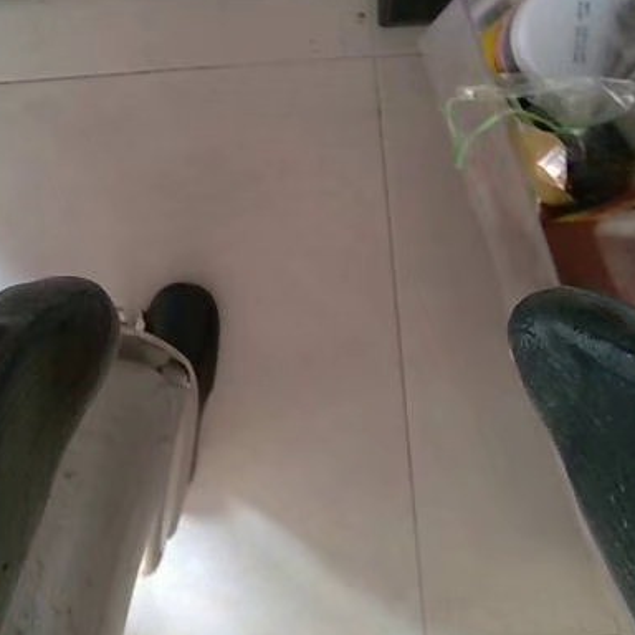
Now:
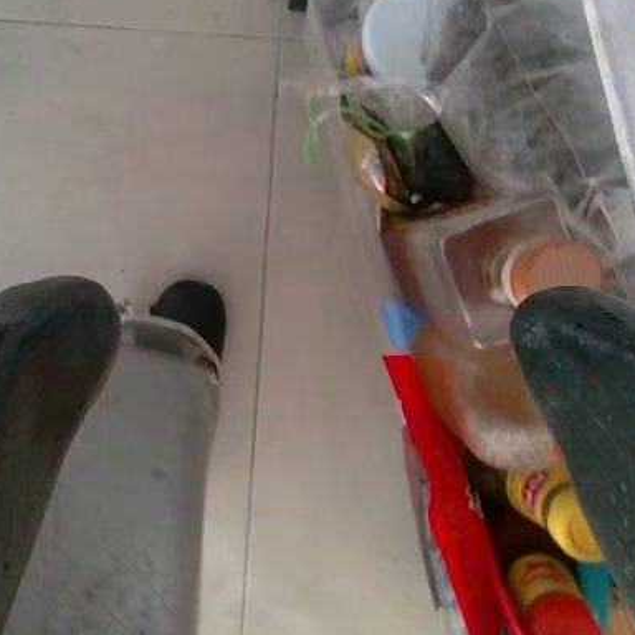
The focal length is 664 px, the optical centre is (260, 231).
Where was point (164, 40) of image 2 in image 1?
[260, 73]
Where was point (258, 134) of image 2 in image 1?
[365, 152]
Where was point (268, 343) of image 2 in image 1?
[400, 353]
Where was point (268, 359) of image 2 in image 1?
[403, 369]
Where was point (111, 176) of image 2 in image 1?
[226, 213]
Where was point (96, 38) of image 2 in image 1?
[194, 81]
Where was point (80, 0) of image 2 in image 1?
[172, 46]
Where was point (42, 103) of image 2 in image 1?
[149, 152]
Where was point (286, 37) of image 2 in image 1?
[381, 53]
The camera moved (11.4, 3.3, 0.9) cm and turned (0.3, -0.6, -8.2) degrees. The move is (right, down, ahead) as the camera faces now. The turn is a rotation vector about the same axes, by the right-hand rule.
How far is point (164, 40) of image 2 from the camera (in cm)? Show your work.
Match in image 1: (260, 73)
Lens distortion: small
With the camera's turn undone = (260, 73) rotated by (-0.3, 0.6, 8.2) degrees = (289, 79)
Disparity in x = 289 - 164 = 125 px
Pixels from centre = 289 - 260 = 29 px
Depth = (focal length × move right - pixels from centre × move ahead) / disparity = (664 × 11.4 - 29 × 0.9) / 125 = (7569.6 - 26.1) / 125 = 7543.5 / 125 = 60.3 cm
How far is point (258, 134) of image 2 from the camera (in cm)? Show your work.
Match in image 1: (365, 152)
Lens distortion: small
With the camera's turn undone = (365, 152) rotated by (-0.3, 0.6, 8.2) degrees = (382, 172)
Disparity in x = 382 - 258 = 124 px
Pixels from centre = 382 - 260 = 122 px
Depth = (focal length × move right - pixels from centre × move ahead) / disparity = (664 × 11.4 - 122 × 0.9) / 124 = (7569.6 - 109.8) / 124 = 7459.8 / 124 = 60.2 cm
